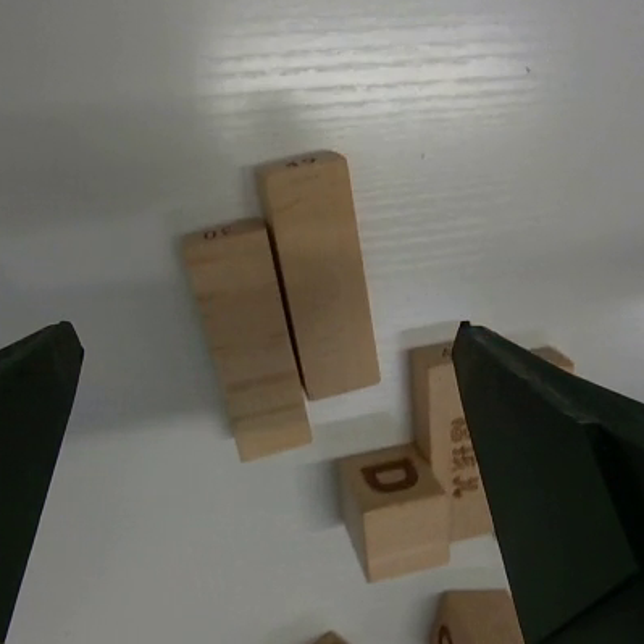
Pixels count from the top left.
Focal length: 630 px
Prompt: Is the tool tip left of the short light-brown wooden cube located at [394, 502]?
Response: Yes

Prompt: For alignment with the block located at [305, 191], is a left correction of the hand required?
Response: No

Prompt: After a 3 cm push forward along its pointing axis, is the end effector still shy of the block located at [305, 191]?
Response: Yes

